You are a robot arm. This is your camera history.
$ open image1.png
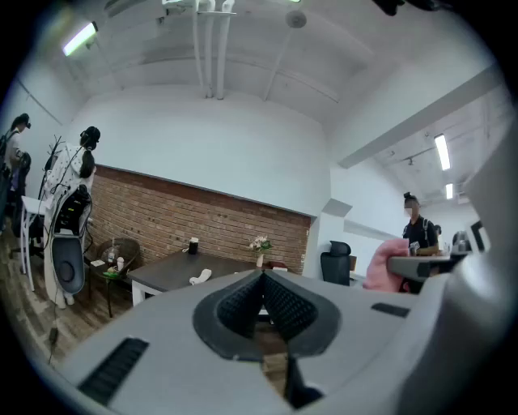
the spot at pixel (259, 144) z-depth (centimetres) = 139
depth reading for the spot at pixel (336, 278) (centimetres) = 111
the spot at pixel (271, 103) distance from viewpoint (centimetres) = 158
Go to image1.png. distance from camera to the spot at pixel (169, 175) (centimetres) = 109
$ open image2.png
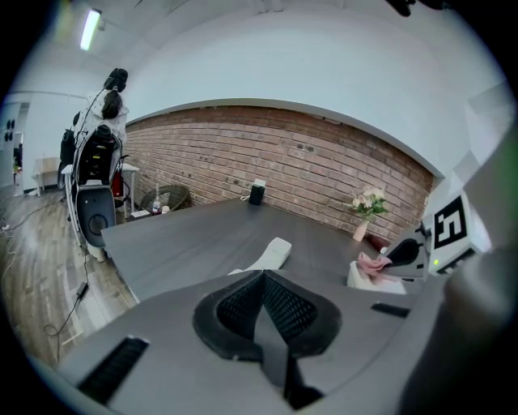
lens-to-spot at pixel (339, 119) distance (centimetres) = 58
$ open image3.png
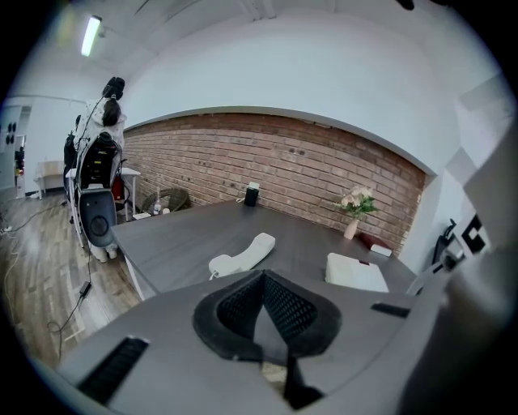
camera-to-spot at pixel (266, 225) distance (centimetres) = 56
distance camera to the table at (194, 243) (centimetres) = 29
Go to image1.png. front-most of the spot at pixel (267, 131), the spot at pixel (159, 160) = spot at pixel (159, 160)
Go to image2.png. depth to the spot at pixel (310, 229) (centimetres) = 59
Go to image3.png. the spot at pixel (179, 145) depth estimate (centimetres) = 109
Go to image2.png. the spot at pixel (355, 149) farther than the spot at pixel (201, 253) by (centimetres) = 40
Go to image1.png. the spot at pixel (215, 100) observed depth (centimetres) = 135
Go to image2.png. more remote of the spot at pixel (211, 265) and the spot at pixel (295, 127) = spot at pixel (295, 127)
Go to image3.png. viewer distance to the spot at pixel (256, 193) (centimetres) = 80
